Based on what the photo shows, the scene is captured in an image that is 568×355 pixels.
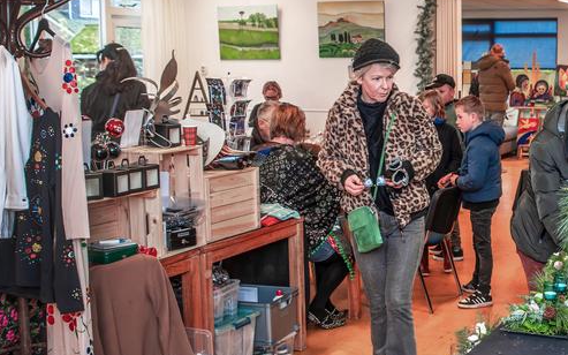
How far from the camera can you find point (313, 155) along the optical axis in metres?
5.62

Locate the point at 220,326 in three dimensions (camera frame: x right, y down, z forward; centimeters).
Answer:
(-32, 75, 468)

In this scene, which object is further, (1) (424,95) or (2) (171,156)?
(1) (424,95)

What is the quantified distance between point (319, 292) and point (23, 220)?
2776 millimetres

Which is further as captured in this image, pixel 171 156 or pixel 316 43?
pixel 316 43

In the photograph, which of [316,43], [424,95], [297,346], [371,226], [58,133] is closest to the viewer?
[58,133]

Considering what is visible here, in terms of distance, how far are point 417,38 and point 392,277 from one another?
671cm

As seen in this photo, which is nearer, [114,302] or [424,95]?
[114,302]

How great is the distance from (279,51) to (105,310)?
7.98 m

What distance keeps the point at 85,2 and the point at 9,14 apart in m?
8.15

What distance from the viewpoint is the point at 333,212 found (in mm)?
5687

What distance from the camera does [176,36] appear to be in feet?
38.5

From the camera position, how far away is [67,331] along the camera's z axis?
11.2 feet

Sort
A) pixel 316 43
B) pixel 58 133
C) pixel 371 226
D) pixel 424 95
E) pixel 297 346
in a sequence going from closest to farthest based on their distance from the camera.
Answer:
pixel 58 133 < pixel 371 226 < pixel 297 346 < pixel 424 95 < pixel 316 43

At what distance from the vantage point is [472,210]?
6.16 m

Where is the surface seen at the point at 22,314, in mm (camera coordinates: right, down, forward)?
(-952, 502, 3487)

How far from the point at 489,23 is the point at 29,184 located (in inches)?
814

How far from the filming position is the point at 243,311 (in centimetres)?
496

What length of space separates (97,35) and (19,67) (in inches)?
327

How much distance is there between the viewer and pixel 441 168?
6570 mm

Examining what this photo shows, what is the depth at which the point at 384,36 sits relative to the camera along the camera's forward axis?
421 inches

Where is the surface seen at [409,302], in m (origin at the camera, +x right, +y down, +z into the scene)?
(0.58, 0.57, 4.19)

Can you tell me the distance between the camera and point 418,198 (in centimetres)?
409
